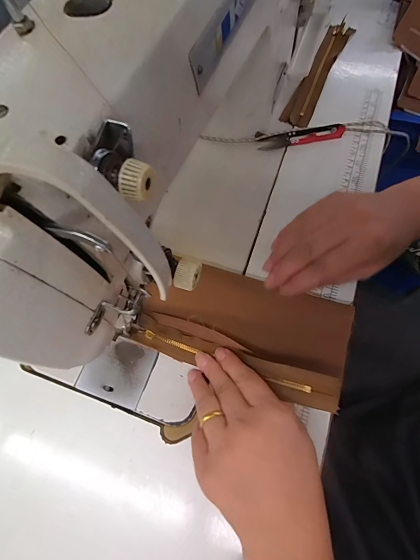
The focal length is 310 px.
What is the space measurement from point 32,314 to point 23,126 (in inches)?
2.78

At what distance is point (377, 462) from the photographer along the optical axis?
1.274 feet

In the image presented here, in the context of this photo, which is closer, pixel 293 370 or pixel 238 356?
pixel 293 370

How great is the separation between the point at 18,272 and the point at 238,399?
7.05 inches

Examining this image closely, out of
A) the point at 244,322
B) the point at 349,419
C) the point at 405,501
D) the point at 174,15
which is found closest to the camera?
the point at 174,15

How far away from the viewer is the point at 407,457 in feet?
1.184

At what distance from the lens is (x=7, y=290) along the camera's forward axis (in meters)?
0.108

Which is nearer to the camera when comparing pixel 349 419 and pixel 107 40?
pixel 107 40

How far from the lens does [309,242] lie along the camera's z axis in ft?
0.822

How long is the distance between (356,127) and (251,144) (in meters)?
0.133

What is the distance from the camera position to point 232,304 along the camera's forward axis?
0.313 m

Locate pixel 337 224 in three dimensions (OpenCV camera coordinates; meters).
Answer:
(0.102, -0.044, 0.243)

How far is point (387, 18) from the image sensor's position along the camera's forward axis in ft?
1.488

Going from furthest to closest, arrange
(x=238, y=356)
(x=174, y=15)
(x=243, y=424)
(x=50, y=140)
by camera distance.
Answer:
(x=238, y=356) > (x=243, y=424) > (x=174, y=15) > (x=50, y=140)

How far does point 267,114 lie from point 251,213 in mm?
130

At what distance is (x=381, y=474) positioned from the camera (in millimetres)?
382

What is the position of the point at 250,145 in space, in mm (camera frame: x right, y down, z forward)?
(51, -168, 381)

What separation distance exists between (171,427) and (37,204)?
234 mm

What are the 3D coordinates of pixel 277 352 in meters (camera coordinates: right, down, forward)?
(0.064, 0.070, 0.294)

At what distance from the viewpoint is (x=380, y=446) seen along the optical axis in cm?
38.8

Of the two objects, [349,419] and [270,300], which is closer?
[270,300]

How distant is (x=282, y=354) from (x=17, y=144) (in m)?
0.257

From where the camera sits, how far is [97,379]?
11.74 inches
